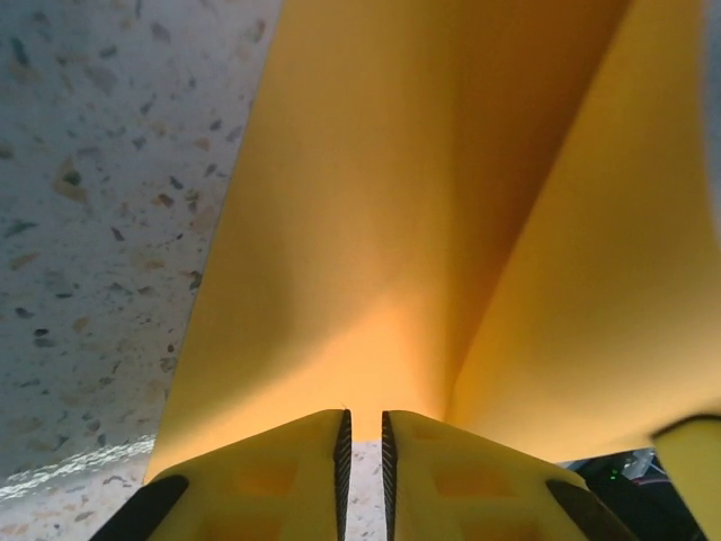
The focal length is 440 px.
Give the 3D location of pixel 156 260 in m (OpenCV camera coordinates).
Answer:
(-0.034, -0.001, 0.073)

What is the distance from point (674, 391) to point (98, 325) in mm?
110

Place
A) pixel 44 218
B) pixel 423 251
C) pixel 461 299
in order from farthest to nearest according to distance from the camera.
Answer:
pixel 461 299 > pixel 423 251 > pixel 44 218

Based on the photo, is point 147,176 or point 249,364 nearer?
point 147,176

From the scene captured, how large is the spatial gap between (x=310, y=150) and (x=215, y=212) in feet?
0.068

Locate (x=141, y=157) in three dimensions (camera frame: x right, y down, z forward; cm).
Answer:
(-3.3, -1.7, 6.5)

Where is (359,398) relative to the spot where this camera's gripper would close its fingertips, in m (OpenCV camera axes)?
(-0.001, 0.003, 0.033)

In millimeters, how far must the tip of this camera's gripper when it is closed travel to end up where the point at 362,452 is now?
52

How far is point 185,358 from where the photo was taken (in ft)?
0.278

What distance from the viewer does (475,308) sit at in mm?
144

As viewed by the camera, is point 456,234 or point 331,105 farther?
point 456,234

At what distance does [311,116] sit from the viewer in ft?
0.259

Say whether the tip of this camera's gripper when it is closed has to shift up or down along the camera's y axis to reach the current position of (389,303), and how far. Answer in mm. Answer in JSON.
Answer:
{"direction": "up", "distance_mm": 25}

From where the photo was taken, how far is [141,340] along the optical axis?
0.077 meters

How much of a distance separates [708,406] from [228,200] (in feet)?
0.340

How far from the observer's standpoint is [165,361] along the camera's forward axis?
0.082 meters

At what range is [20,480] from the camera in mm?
75

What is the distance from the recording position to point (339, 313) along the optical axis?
0.106 m

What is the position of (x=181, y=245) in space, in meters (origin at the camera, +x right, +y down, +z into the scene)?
(-0.030, -0.004, 0.075)

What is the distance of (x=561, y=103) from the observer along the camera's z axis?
0.124m

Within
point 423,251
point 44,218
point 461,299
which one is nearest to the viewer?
point 44,218

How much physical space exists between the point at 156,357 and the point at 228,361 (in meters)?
0.015

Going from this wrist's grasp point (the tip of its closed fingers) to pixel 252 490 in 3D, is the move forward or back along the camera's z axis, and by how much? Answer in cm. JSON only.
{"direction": "back", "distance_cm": 2.8}

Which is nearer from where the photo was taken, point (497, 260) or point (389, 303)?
point (389, 303)

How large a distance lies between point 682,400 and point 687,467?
0.68 inches

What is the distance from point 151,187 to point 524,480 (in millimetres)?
70

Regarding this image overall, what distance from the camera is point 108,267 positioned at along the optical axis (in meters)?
0.069
